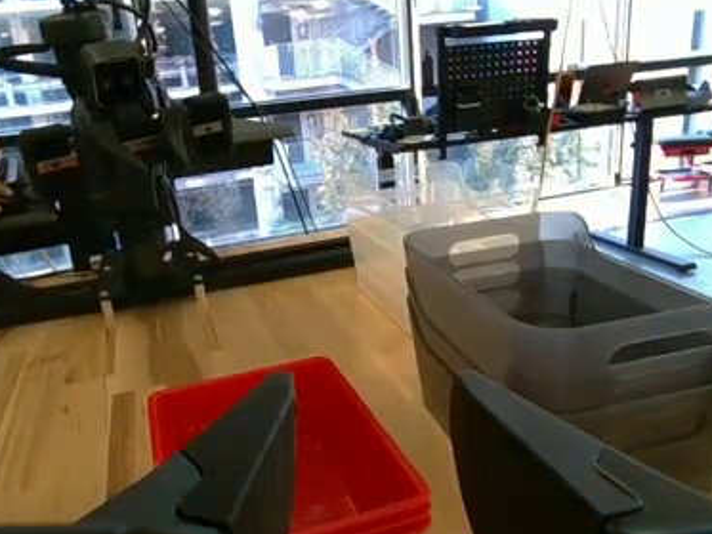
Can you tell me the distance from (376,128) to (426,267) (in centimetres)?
289.0

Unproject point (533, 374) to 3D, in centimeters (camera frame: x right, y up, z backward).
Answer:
(8.3, -5.1, -29.7)

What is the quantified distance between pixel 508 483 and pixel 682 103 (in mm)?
3331

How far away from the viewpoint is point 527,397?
303 mm

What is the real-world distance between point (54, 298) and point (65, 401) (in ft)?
0.82

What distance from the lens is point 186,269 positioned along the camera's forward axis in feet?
2.45

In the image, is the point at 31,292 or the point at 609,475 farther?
the point at 31,292

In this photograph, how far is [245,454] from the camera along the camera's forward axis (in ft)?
0.23

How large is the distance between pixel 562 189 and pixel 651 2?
1211 mm

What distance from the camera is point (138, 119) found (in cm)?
56.0

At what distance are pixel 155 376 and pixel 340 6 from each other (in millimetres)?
3053

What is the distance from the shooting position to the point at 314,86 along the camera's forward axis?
3.30 m

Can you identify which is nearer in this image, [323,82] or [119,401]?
[119,401]

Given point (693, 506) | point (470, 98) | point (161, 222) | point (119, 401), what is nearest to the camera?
point (693, 506)

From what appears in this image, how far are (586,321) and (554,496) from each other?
0.42 metres

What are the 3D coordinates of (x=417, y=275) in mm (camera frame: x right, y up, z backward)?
(41, -6, -427)

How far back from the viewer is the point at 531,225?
48.7cm

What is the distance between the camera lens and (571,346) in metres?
0.29

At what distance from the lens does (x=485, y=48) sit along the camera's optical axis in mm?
2679

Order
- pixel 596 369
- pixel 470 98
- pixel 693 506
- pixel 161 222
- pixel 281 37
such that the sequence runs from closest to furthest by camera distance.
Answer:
1. pixel 693 506
2. pixel 596 369
3. pixel 161 222
4. pixel 470 98
5. pixel 281 37

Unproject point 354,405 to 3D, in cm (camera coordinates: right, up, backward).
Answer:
(-0.2, -7.9, -35.2)

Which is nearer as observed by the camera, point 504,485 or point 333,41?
point 504,485

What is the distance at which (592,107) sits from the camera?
3.04 metres
